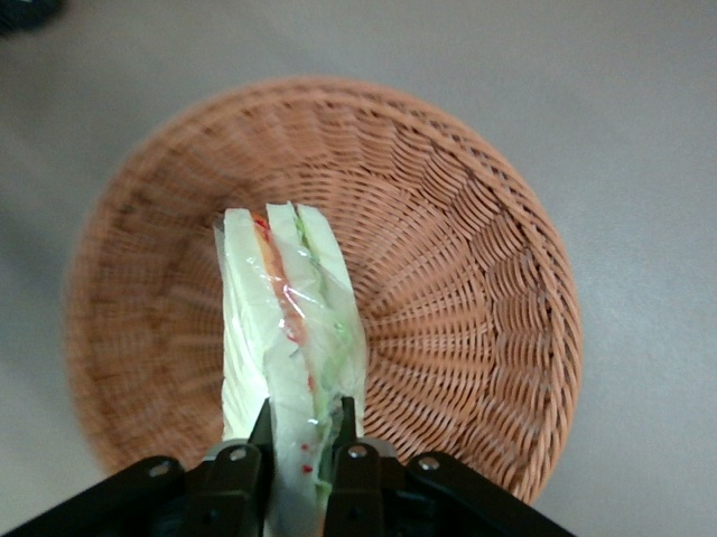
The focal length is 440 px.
the spot at pixel 636,423 distance to camera: 0.270 m.
the spot at pixel 70,96 distance to camera: 0.306 m.
the spot at pixel 221,168 distance to camera: 0.263 m.
the spot at pixel 450,501 distance to camera: 0.097 m.
the spot at pixel 189,34 distance to camera: 0.290 m.
the spot at pixel 658,215 distance to camera: 0.258 m.
